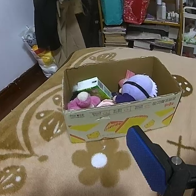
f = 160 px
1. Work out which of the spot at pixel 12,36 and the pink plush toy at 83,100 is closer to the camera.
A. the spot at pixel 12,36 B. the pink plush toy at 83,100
B. the pink plush toy at 83,100
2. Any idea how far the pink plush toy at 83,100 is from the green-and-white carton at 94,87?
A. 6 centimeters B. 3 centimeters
A. 6 centimeters
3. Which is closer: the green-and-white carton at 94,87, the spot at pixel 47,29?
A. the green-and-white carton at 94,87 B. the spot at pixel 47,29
A. the green-and-white carton at 94,87
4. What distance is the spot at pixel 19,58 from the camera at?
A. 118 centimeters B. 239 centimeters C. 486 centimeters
A. 118 centimeters
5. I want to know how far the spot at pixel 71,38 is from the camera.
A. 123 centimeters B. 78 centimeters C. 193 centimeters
A. 123 centimeters
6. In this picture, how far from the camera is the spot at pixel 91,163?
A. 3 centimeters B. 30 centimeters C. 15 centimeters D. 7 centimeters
B. 30 centimeters
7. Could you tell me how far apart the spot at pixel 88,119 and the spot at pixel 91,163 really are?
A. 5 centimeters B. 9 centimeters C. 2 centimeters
B. 9 centimeters
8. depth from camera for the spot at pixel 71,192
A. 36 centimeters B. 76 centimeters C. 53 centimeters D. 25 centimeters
D. 25 centimeters
